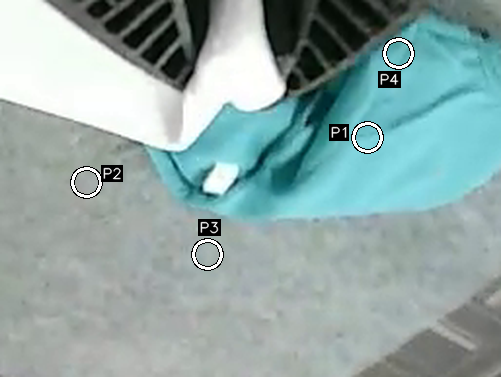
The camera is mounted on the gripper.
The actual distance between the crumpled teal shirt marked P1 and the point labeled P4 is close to 4.5 cm.
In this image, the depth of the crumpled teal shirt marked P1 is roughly 45.7 cm.
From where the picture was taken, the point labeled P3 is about 55.4 cm away.
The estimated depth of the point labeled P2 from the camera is 50.7 cm.
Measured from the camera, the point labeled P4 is 43.6 cm away.
